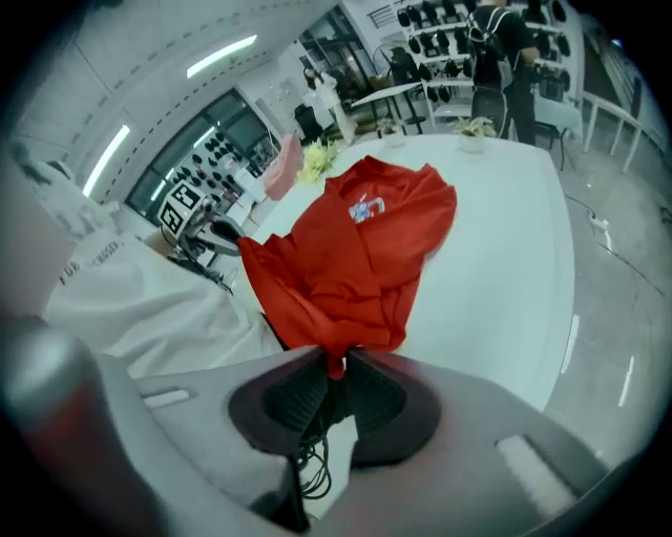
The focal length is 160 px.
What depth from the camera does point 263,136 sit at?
10.365 feet

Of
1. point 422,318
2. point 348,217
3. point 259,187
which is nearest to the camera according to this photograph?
point 422,318

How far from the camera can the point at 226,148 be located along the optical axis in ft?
9.102

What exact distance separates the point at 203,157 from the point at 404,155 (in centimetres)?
448.3

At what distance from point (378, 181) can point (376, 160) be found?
0.061 metres

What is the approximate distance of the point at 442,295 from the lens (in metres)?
0.180

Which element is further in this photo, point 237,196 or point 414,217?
point 237,196

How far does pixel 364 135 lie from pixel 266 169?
8.519ft

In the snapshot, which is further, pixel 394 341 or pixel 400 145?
pixel 400 145

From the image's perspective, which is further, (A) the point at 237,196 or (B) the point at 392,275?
(A) the point at 237,196

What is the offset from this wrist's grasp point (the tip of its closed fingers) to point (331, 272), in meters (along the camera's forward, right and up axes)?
(0.154, 0.001, 0.047)

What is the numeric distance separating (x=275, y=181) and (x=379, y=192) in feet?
5.499

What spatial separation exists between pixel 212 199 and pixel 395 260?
4.450 m

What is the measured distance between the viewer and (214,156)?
2.701 metres

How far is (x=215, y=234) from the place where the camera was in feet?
0.913

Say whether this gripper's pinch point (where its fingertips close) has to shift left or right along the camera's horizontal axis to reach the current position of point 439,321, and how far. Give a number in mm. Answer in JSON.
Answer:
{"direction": "right", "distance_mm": 134}

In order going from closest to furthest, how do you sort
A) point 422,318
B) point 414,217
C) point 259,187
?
1. point 422,318
2. point 414,217
3. point 259,187

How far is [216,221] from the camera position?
29.5cm

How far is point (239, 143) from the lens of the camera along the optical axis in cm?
290.7

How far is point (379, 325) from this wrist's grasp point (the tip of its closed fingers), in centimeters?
10.9

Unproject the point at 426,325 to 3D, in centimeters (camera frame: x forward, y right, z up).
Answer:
(17.4, 11.3, -7.0)

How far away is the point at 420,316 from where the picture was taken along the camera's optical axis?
183 millimetres

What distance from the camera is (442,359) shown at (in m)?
0.148

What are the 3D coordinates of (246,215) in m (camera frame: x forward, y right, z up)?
(1.254, -0.782, 0.470)

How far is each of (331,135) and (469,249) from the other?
14.603ft

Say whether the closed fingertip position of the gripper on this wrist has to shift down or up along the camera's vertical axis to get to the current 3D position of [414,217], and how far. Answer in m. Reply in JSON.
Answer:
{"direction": "up", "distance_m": 0.136}

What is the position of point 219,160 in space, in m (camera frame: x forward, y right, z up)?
(2.813, -2.706, 2.539)
